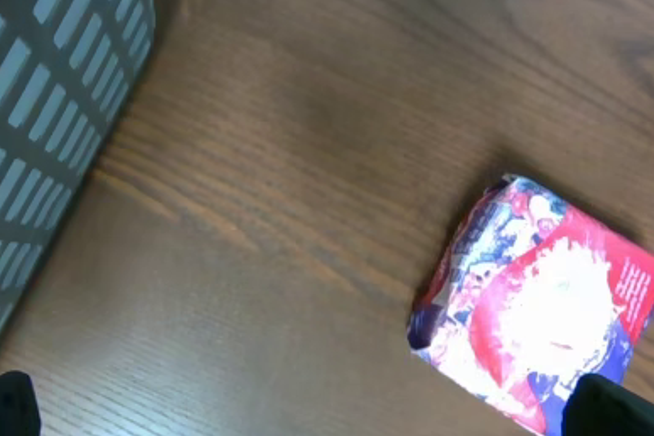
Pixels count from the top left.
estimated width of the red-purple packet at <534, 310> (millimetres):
123
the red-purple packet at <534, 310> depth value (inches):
12.7
